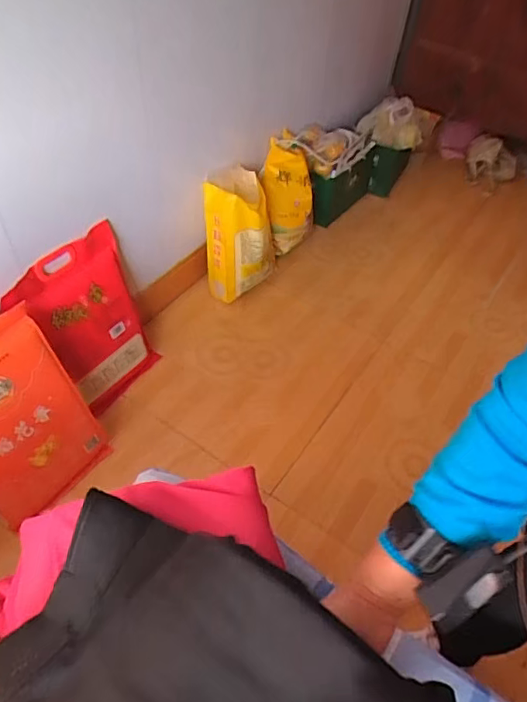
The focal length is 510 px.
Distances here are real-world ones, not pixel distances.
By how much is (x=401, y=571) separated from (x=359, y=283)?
127.8cm

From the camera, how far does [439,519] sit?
1.344ft

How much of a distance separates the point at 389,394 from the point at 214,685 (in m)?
1.127

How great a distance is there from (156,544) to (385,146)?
161.6 centimetres

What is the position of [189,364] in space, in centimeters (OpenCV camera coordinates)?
(-20.7, 3.8, 141.5)

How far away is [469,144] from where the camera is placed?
1.989 m

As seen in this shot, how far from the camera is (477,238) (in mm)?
1789

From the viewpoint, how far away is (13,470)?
3.470 ft

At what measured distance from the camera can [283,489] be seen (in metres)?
1.209

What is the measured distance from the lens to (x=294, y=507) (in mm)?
1176

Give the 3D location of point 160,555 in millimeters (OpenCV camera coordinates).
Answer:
(-104, 208, 515)

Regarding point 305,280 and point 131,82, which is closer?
point 131,82

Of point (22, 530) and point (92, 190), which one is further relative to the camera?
point (92, 190)

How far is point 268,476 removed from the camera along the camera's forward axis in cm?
122.7

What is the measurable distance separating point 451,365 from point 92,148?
3.712 ft

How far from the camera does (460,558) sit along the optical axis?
0.394 meters

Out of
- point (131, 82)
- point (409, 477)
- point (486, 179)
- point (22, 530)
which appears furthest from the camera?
point (486, 179)

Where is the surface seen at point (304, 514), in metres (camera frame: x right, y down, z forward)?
(0.094, 0.377, 1.164)

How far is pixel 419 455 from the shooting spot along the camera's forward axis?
4.181 feet

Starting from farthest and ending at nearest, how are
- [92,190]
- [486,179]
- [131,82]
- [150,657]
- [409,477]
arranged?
1. [486,179]
2. [92,190]
3. [409,477]
4. [131,82]
5. [150,657]

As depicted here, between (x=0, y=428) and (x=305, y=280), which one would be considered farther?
(x=305, y=280)

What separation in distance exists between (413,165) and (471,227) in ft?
1.046

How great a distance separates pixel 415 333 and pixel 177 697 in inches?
52.73
